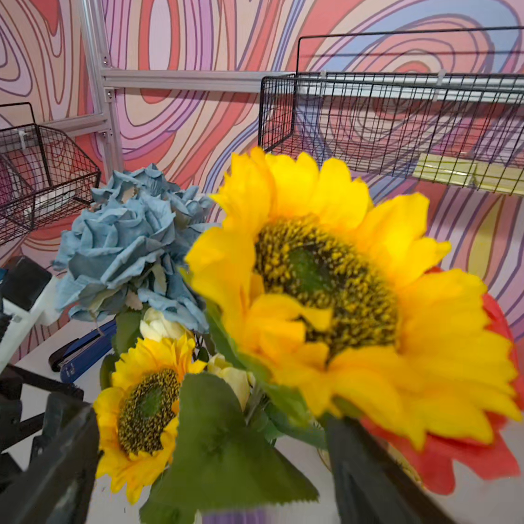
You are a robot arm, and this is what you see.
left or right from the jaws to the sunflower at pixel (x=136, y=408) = left
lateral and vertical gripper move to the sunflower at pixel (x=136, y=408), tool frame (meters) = 0.05 left and 0.09 down
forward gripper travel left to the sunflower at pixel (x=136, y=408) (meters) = 0.07
